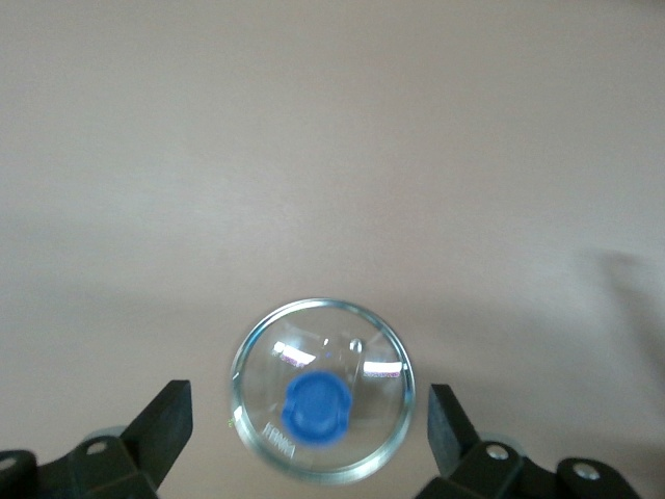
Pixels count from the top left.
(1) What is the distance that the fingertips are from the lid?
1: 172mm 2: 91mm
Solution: 1
